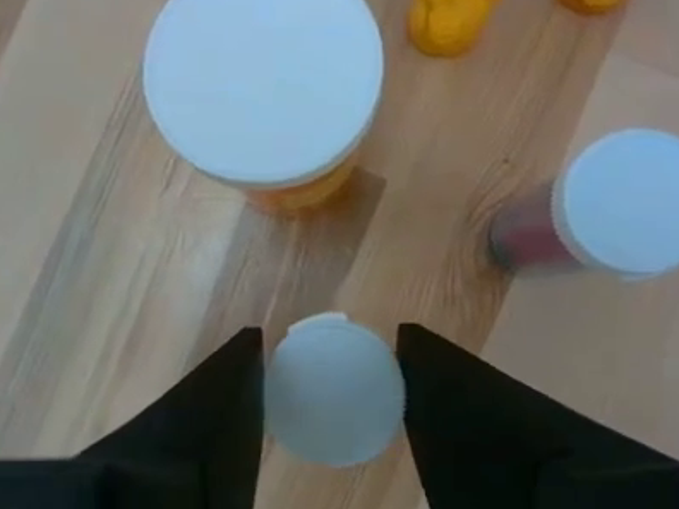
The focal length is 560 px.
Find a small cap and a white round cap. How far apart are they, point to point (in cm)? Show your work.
Small cap: pixel (636, 189), depth ≈ 9.9 cm
White round cap: pixel (263, 59), depth ≈ 10.3 cm
Offset in the image plane ≈ 7.2 cm
Depth offset = 10.3 − 9.9 = 0.4 cm
Straight-line distance = √(offset in the image plane² + depth offset²) = √(7.2² + 0.4²) = 7.2 cm
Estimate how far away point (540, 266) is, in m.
0.138
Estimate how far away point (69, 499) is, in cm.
3.5
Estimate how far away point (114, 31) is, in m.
0.179
